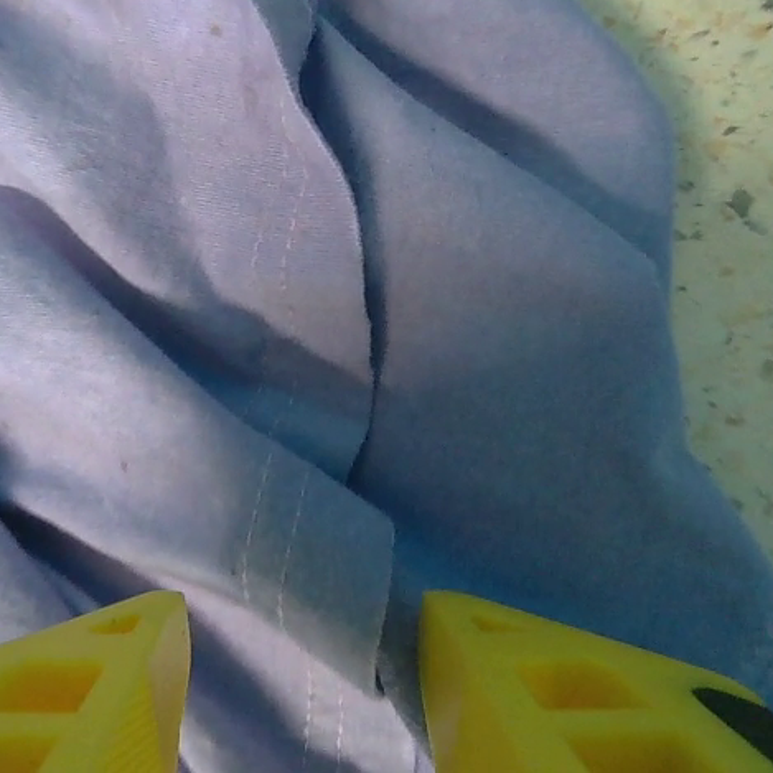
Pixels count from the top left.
Query: Is the stitched hem located at (290,543) still farther away than 2 cm along the line the tool tip is pointing?
A: No
B: Yes
Result: A
Query: Is the pointing axis of your fingers within 2 cm of the stitched hem located at (290,543)?
A: No
B: Yes
Result: B
